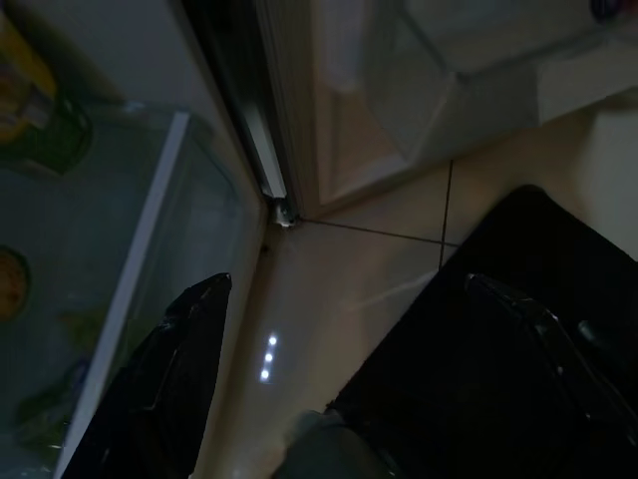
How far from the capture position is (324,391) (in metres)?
0.549

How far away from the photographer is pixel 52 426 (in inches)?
14.29

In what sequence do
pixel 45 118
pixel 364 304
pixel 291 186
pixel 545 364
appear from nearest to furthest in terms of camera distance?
pixel 545 364, pixel 45 118, pixel 291 186, pixel 364 304

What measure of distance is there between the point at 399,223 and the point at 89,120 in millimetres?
439

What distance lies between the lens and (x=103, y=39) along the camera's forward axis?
10.22 inches

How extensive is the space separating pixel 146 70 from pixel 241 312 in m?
0.339

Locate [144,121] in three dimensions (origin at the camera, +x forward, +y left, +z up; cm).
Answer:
(33.4, 14.9, 10.0)

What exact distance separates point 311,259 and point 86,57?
39.6 cm

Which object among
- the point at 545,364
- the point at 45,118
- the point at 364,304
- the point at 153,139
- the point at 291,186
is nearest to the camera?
the point at 545,364

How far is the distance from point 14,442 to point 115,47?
1.237ft

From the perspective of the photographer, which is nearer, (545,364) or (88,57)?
(545,364)

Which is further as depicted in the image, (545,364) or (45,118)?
(45,118)

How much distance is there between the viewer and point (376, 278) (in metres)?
0.596

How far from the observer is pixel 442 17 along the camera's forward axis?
0.297m

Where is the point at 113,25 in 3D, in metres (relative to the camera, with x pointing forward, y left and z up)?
(0.248, 0.131, 0.135)

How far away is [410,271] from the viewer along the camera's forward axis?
598mm

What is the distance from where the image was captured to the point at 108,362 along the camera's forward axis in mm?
270

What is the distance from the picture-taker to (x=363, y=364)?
1.833 ft

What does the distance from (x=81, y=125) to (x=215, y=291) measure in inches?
10.74

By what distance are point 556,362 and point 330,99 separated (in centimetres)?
28.1

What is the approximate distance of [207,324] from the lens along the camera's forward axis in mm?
92

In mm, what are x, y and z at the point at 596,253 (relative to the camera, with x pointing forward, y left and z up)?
(586, -411, -21)
